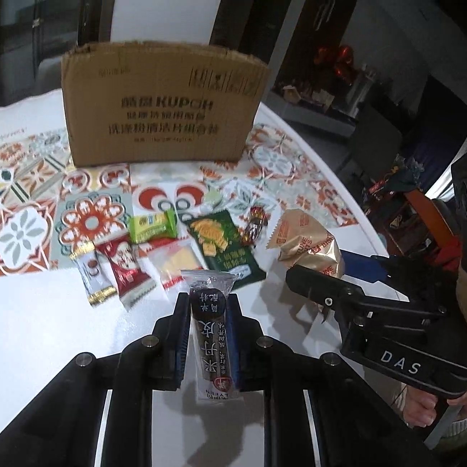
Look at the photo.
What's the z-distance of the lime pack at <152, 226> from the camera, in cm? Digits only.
20.6

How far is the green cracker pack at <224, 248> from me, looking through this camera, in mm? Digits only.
209

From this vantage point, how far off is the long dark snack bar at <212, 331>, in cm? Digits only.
11.0

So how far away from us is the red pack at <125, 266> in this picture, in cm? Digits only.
17.1

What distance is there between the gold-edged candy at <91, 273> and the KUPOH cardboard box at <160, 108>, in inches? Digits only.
7.3

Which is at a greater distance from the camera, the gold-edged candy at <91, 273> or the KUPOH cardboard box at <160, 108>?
KUPOH cardboard box

